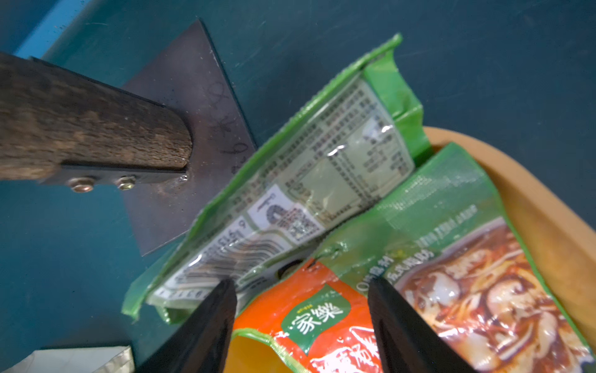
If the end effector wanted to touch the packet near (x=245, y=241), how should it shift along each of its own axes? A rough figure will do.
left by 0.02 m, up by 0.03 m, back by 0.00 m
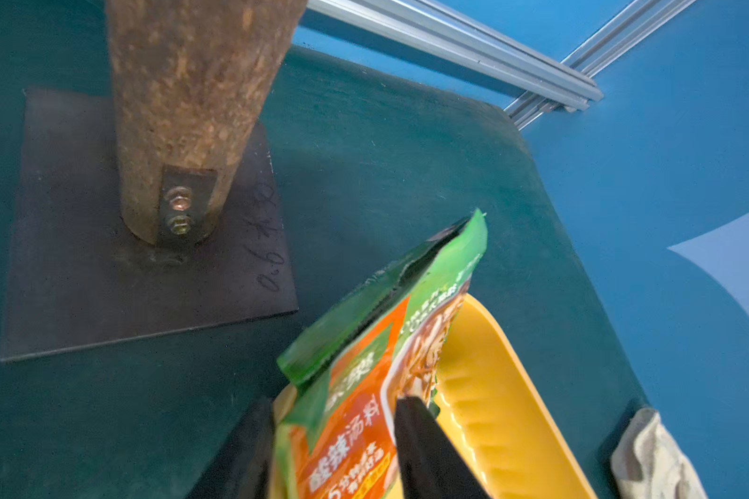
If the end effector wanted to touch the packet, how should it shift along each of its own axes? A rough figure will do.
right by 0.01 m, up by 0.00 m, forward by 0.02 m
